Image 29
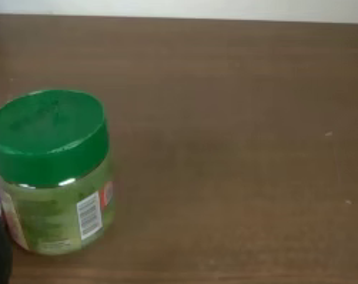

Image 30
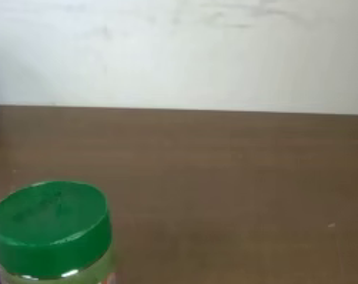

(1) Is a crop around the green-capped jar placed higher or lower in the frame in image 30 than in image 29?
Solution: Lower
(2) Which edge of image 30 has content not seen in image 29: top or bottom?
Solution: Top
